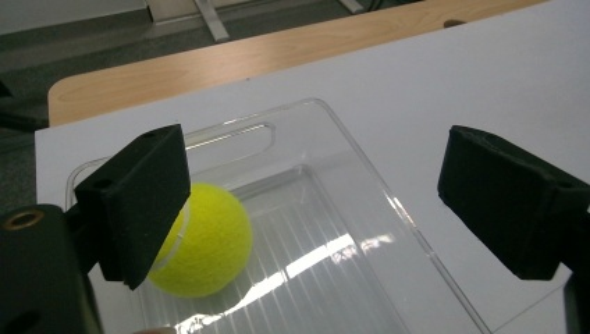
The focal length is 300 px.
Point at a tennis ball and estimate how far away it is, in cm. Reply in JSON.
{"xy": [202, 259], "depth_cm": 15.6}
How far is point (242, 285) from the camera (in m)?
0.204
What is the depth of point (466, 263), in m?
0.226
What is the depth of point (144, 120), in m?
0.288
